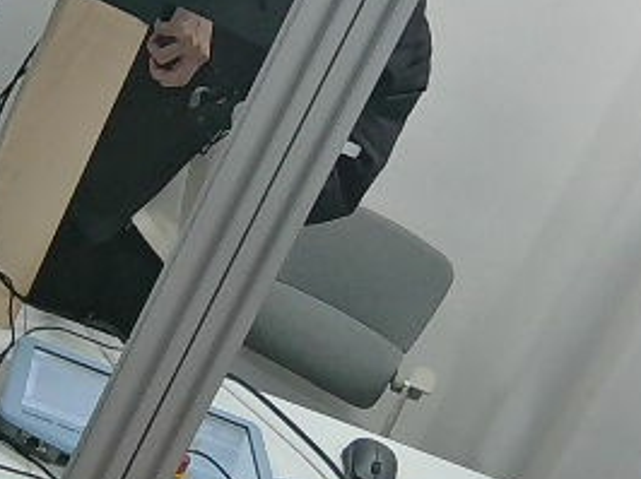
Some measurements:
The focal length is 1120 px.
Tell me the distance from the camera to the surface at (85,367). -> approx. 4.0 feet
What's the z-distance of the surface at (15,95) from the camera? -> approx. 4.1 feet
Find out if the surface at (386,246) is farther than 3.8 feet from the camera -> yes
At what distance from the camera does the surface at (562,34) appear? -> approx. 8.8 feet
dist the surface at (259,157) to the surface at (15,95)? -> approx. 2.1 feet
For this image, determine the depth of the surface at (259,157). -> approx. 2.2 feet
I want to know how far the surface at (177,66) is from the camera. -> approx. 4.4 feet
